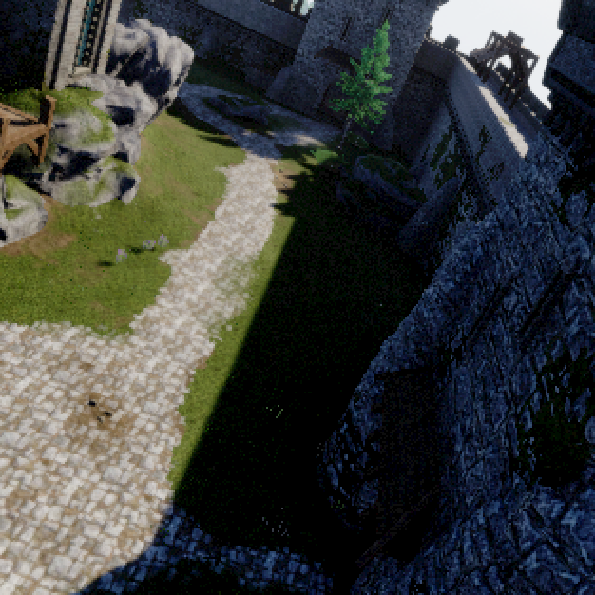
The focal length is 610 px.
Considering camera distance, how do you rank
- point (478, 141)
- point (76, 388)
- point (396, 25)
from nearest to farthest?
point (76, 388) → point (478, 141) → point (396, 25)

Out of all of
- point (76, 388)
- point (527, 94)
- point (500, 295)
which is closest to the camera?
point (500, 295)

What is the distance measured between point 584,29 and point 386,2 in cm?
4376

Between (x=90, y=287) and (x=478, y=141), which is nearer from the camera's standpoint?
(x=90, y=287)

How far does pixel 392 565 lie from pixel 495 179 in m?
18.7

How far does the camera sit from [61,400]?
19251 mm

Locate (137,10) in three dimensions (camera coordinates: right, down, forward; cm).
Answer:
(-1444, -2701, 5876)

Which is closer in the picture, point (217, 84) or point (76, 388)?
point (76, 388)

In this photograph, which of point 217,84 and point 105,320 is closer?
point 105,320

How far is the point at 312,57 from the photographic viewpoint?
54.5 meters

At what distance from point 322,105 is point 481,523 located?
52.5 metres

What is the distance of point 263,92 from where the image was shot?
187 ft

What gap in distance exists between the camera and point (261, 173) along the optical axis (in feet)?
131

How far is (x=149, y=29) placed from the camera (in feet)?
112

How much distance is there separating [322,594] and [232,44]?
174 feet

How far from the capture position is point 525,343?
11165mm

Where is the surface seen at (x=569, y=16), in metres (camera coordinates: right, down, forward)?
(6.76, -7.00, 13.92)

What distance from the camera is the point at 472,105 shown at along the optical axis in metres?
38.6

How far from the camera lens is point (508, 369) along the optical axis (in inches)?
458

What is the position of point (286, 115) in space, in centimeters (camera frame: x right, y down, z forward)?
(-66, -1602, 5316)

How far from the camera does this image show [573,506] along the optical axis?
843 cm

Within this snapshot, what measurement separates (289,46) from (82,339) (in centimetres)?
4418

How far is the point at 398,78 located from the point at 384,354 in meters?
42.0
